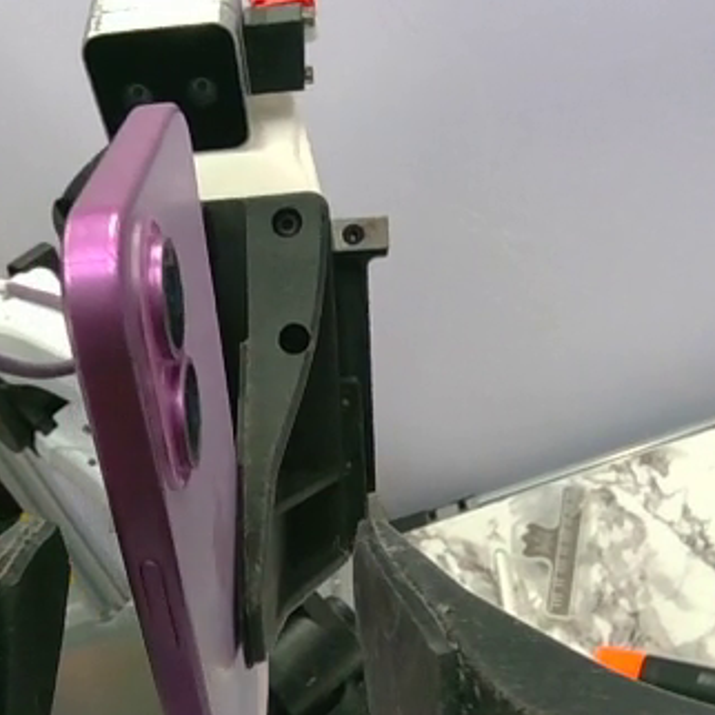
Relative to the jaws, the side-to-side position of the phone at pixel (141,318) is 6 mm left.
